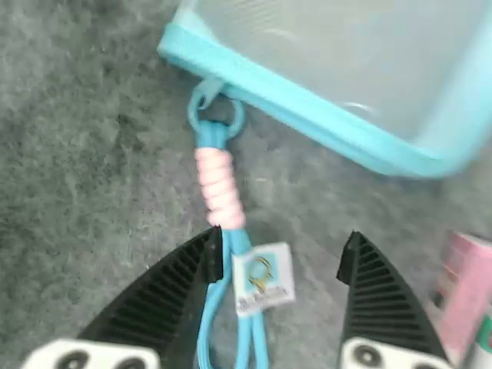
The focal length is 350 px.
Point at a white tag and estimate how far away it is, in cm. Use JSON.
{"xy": [264, 276], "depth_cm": 16.3}
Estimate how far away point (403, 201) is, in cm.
16.1
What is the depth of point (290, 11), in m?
0.142
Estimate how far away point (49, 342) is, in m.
0.163
